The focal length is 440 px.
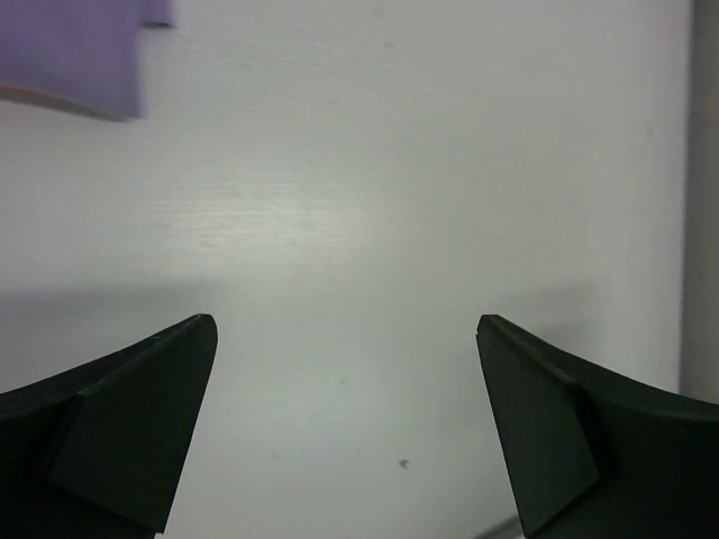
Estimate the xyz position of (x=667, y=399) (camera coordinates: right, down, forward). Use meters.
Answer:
(0.053, 0.021, 0.075)

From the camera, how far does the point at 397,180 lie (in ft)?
1.249

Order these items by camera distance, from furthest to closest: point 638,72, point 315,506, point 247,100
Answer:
point 638,72, point 315,506, point 247,100

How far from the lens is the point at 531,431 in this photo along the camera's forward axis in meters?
0.103

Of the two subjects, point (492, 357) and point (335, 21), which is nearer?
point (492, 357)

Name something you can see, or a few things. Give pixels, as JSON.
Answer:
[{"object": "salmon-pink t-shirt", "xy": [56, 101]}]

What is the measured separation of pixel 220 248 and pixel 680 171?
2.181 feet

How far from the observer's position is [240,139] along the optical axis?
31.0 centimetres

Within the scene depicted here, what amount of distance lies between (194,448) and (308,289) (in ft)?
0.460

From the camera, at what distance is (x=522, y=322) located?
1.571 feet

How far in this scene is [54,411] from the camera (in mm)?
74

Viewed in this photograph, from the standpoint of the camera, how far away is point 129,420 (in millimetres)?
97

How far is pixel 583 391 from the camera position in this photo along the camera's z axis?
0.263 feet

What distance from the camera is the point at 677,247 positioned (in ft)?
2.127

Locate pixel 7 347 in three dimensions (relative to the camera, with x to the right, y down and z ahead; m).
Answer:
(-0.204, 0.041, 0.250)

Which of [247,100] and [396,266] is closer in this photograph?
[247,100]

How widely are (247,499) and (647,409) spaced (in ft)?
1.087

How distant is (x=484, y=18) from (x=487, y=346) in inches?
15.65
